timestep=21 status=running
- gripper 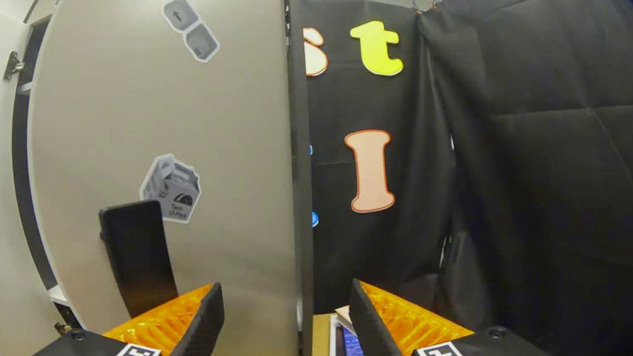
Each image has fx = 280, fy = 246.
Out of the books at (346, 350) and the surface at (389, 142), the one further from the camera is the surface at (389, 142).
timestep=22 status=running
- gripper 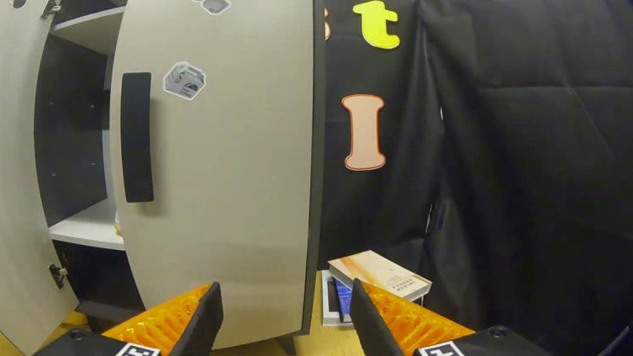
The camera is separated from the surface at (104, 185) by 553 mm.
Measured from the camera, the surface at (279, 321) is 363 mm away.
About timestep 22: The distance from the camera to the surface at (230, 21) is 251 mm.
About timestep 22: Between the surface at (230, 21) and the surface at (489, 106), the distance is 790 mm.
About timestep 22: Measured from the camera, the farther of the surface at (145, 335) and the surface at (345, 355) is the surface at (345, 355).
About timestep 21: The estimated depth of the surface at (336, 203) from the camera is 845 mm.
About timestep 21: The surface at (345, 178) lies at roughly 855 mm from the camera.
